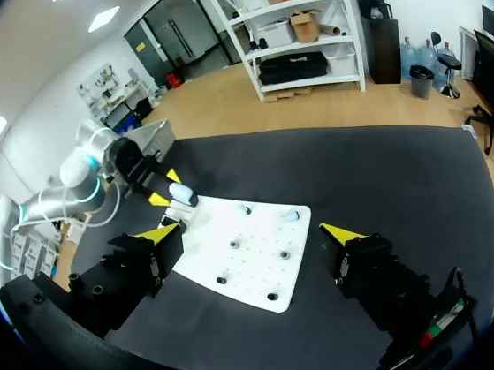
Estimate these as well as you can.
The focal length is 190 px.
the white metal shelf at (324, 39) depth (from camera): 1305 millimetres
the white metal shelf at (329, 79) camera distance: 1639 millimetres
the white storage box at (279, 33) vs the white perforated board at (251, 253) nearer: the white perforated board
